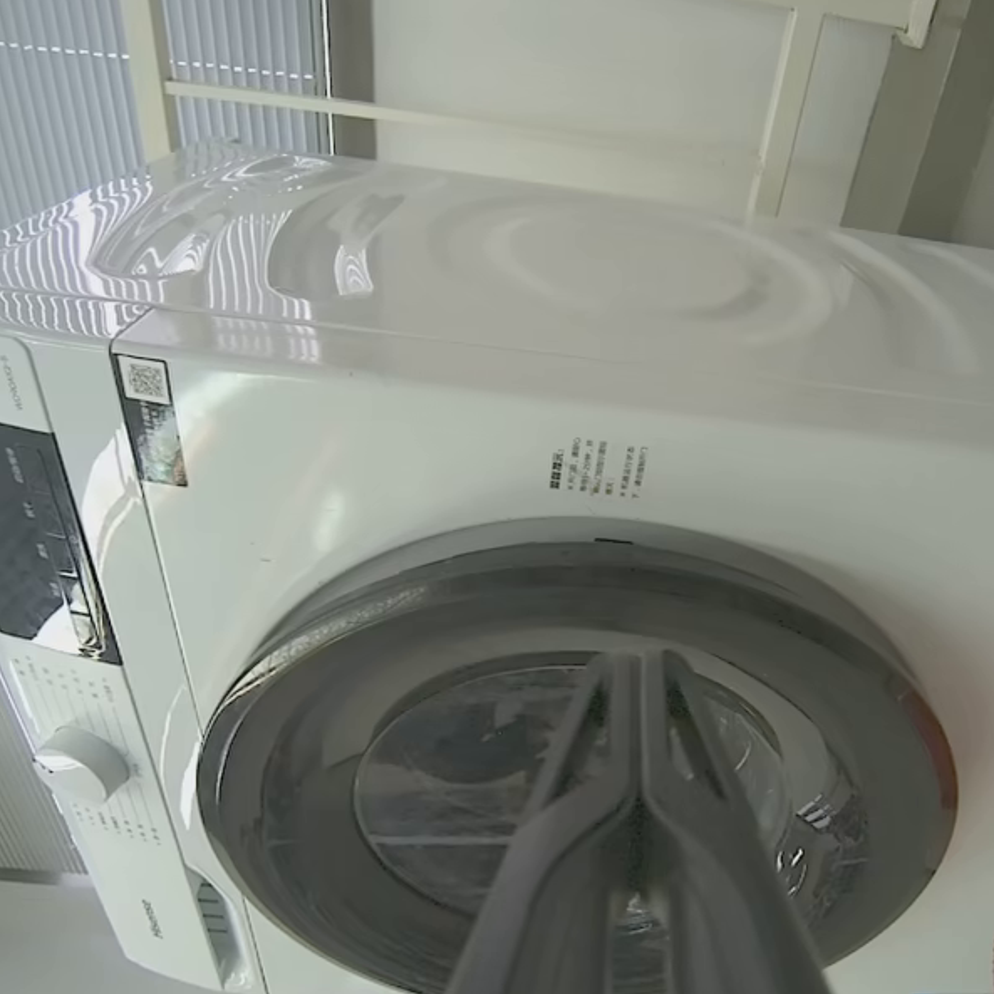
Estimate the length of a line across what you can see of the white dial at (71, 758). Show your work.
True size ≈ 5.3 cm
Endpoints: (50, 737), (108, 795)
Apparent size = √((108 - 50)² + (795 - 737)²) = 82 px
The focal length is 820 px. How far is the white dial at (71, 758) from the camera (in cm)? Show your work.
Distance from the camera = focal length × true size / apparent size = 820 × 5.3 / 82 = 53.0 cm
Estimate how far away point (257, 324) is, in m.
0.419
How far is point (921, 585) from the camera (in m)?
0.448
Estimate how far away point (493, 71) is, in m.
1.152
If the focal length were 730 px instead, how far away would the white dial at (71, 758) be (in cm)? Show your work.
Distance from the camera = focal length × true size / apparent size = 730 × 5.3 / 82 = 47.2 cm
